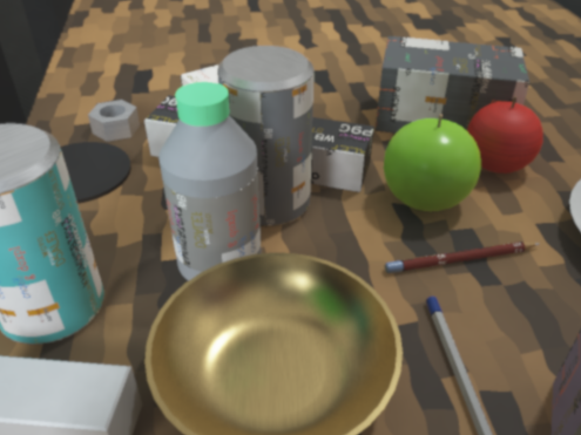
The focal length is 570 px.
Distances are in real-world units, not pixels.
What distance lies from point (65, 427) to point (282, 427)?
11.0 cm

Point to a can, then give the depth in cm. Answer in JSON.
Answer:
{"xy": [275, 123], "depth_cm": 38.0}

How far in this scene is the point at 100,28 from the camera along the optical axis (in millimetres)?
747

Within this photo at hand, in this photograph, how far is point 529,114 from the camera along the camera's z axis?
468 millimetres

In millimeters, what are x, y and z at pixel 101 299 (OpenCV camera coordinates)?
(-123, 54, 375)

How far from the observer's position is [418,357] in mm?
348

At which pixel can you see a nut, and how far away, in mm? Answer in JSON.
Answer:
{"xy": [114, 126], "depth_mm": 529}

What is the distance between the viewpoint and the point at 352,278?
0.354 meters

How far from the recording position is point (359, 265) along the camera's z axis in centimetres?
41.0

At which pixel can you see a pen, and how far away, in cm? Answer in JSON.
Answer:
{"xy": [457, 257], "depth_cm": 40.6}

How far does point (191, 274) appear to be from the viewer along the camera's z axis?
39.1 cm

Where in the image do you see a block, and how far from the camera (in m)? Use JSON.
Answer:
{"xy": [36, 409], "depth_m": 0.279}

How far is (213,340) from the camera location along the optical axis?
0.349 metres

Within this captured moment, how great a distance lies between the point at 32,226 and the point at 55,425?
0.331ft

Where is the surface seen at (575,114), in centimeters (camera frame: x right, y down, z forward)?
(29.6, -10.7, 58.1)

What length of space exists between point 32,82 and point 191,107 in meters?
2.624

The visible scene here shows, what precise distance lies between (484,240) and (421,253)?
5.3 centimetres

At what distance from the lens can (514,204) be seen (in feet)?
1.525
